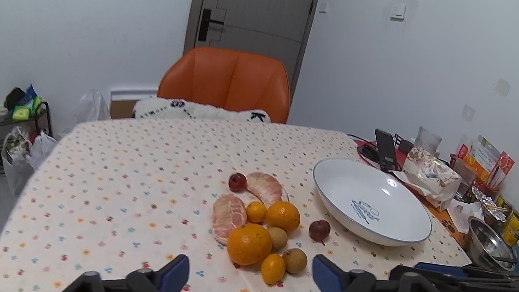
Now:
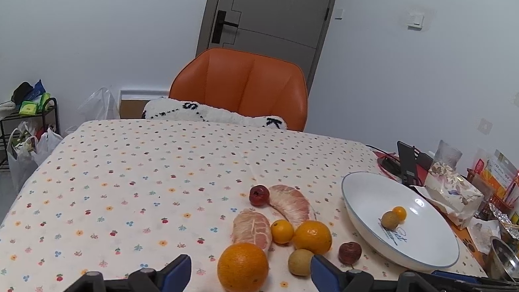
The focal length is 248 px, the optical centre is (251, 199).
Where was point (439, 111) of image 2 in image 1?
[422, 99]
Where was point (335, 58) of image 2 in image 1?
[320, 51]
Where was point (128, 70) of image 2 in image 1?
[118, 71]
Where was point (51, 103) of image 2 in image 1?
[43, 106]
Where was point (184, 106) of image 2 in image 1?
[172, 104]
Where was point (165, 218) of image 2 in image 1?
[154, 204]
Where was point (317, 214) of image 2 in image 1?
[291, 196]
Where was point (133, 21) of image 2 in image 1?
[121, 23]
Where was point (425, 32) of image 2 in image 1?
[408, 23]
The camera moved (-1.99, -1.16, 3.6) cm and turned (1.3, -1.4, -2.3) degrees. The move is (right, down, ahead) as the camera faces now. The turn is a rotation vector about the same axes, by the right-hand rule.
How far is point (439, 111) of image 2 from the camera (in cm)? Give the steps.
In image 1: (422, 99)
Lens distortion: too large to triangulate
Depth by eye ≈ 77.5 cm
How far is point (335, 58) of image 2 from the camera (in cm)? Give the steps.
In image 1: (320, 51)
Lens distortion: too large to triangulate
Depth by eye ≈ 142.5 cm
